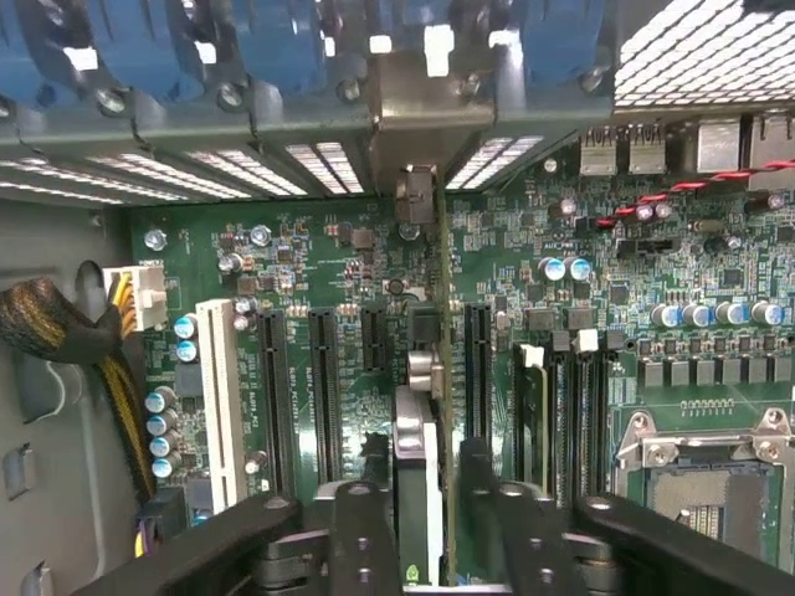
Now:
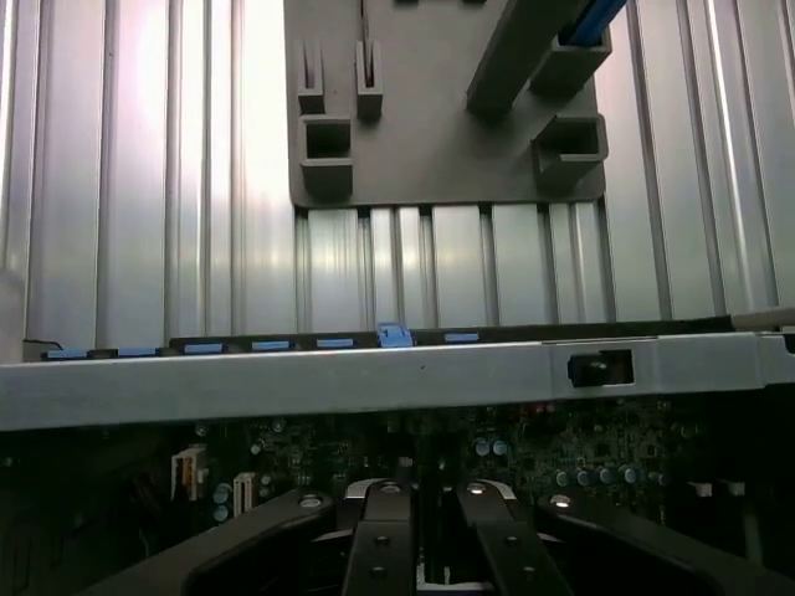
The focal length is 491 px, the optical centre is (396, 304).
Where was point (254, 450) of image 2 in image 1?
[226, 268]
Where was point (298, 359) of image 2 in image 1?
moved
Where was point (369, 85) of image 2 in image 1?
out of view
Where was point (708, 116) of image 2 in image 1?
out of view
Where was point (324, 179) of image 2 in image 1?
out of view
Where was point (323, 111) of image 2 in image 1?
out of view
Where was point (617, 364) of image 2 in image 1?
moved
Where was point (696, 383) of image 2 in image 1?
out of view
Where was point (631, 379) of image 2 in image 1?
moved
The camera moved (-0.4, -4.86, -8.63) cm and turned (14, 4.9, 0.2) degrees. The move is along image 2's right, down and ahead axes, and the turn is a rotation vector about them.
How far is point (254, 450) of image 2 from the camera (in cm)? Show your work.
In image 1: (226, 268)
Lens distortion: small
With the camera's turn undone = (226, 268) rotated by (-14, -4.9, -0.2) degrees = (175, 390)
Disparity in x = 175 − 254 = -79 px
Pixels from centre = 175 − 396 = -221 px
Depth = (focal length × move right − pixels from centre × move ahead) ÷ disparity = (491 × (-0.4) − (-221) × (-8.63)) ÷ (-79) = (-196.4 − 1907.23) ÷ (-79) = -2103.63 ÷ (-79) = 26.6 cm
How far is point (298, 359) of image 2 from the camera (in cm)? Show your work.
In image 1: it moved, so can't triangulate
Depth by eye ≈ 13.4 cm
